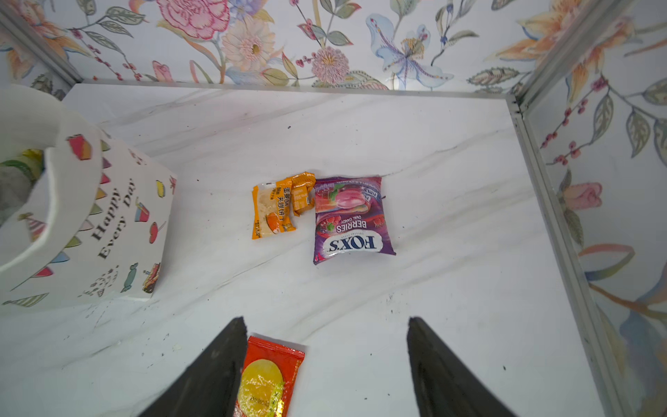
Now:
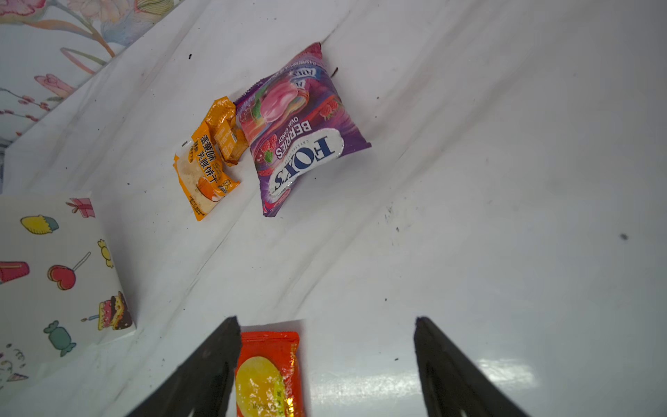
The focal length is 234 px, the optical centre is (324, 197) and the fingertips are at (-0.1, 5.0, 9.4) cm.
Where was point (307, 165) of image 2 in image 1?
[358, 247]
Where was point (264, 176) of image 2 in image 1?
[322, 237]
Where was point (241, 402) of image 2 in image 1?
[243, 391]
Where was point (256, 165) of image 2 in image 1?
[317, 226]
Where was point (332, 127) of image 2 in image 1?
[378, 232]
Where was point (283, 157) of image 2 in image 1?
[341, 233]
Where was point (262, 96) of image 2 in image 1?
[340, 189]
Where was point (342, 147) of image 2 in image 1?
[380, 247]
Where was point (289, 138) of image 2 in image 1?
[351, 225]
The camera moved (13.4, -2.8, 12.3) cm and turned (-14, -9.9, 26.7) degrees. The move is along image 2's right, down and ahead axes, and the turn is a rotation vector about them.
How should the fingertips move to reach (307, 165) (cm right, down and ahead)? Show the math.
In image 1: (358, 247)
Lens distortion: small
Corrected for the turn = (358, 247) rotated by (14, 9.9, -26.7) degrees = (405, 161)
Shift in x = 405 - 307 = 98 px
Pixels from centre = 405 - 324 = 81 px
Depth = (focal length * move right - pixels from centre * move ahead) / shift = (234 * 13.4 - 81 * 12.3) / 98 = (3135.6 - 996.3) / 98 = 2139.3 / 98 = 21.8 cm
Right of the camera ~ -1.6 cm
Down from the camera ~ -2.8 cm
Offset = (right, down, depth) - fingertips = (-1.6, -2.8, 21.8) - (-0.1, 5.0, 9.4) = (-1.5, -7.8, 12.4) cm
Between the fingers? no
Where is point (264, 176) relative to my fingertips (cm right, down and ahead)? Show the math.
In image 1: (322, 237)
Lens distortion: small
Corrected for the turn = (322, 237) rotated by (14, 9.9, -26.7) degrees = (367, 169)
Shift in x = 367 - 264 = 103 px
Pixels from centre = 367 - 324 = 43 px
Depth = (focal length * move right - pixels from centre * move ahead) / shift = (234 * 13.4 - 43 * 12.3) / 103 = (3135.6 - 528.9) / 103 = 2606.7 / 103 = 25.3 cm
Right of the camera ~ -6.5 cm
Down from the camera ~ -2.1 cm
Offset = (right, down, depth) - fingertips = (-6.5, -2.1, 25.3) - (-0.1, 5.0, 9.4) = (-6.4, -7.1, 15.9) cm
Between the fingers? no
